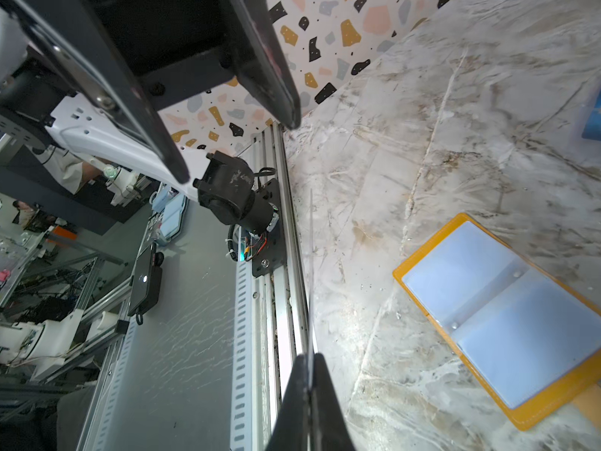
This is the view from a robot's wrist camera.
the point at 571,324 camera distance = 8 inches
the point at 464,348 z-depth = 9 inches
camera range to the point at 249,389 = 14 inches
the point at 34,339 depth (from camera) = 28 inches
